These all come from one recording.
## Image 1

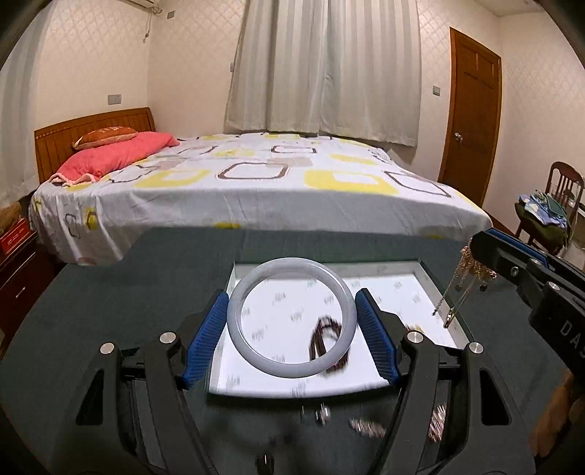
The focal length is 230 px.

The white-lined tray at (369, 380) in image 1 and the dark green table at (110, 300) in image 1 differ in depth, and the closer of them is the white-lined tray.
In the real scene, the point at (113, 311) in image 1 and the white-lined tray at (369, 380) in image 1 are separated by 38.1cm, point to point.
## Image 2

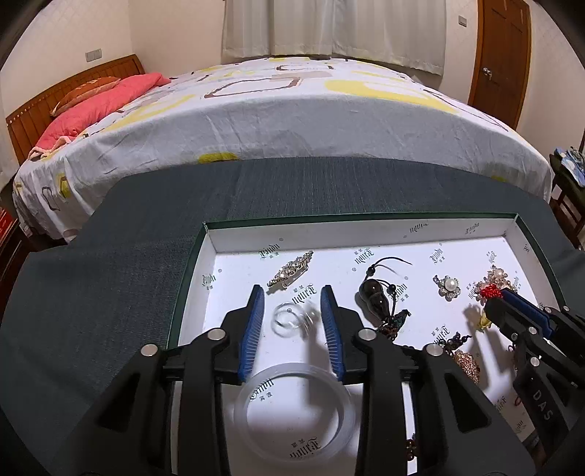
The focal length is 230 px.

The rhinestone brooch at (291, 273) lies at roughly 17.1cm from the camera.
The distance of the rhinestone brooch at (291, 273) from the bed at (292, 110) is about 26.7cm.
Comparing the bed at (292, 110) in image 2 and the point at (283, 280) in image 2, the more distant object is the bed at (292, 110) in image 2.
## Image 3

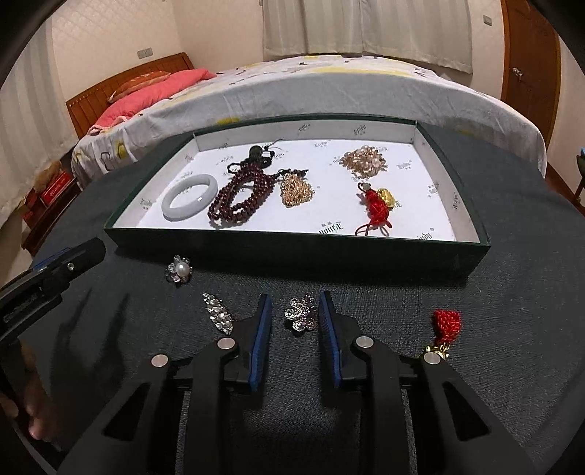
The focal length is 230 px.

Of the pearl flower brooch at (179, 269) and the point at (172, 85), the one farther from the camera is the point at (172, 85).
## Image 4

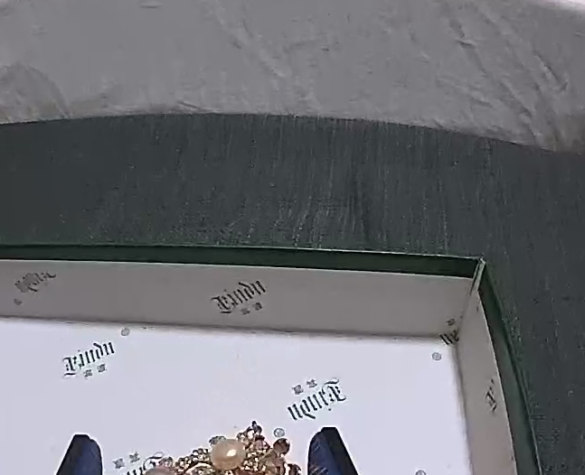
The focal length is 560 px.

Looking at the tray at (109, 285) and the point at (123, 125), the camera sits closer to the tray at (109, 285).
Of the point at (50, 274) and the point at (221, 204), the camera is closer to the point at (50, 274).
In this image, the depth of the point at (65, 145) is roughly 32.1cm.
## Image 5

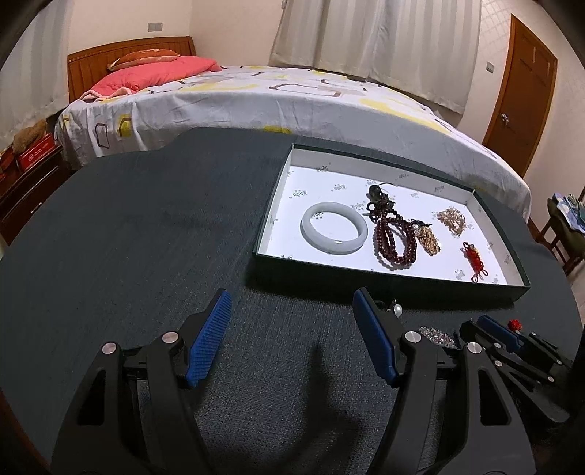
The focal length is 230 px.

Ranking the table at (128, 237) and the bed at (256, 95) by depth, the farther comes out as the bed.
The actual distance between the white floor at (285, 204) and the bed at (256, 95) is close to 39.8cm.
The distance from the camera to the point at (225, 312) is 11.1cm.
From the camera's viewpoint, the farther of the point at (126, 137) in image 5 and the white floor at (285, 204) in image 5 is the point at (126, 137) in image 5.
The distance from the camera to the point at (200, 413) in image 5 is 10.2cm.
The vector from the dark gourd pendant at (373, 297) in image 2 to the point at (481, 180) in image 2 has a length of 35.2cm.
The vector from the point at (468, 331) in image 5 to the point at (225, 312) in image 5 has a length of 19.7cm.
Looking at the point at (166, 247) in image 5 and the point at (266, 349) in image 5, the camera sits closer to the point at (266, 349) in image 5.
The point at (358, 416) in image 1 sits 17.3cm from the camera.
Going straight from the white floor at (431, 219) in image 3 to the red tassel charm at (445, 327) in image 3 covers 9.6cm.
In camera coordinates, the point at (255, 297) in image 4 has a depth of 17.8cm.
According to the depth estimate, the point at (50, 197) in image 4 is 27.9cm from the camera.
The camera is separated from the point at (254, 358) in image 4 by 17.8cm.
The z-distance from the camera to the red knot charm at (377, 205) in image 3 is 16.5cm.
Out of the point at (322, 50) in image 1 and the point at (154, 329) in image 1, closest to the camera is the point at (154, 329) in image 1.
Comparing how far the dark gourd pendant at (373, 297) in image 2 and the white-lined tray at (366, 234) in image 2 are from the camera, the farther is the white-lined tray.
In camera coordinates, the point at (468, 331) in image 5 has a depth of 14.0cm.
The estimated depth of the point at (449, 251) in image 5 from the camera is 22.9cm.
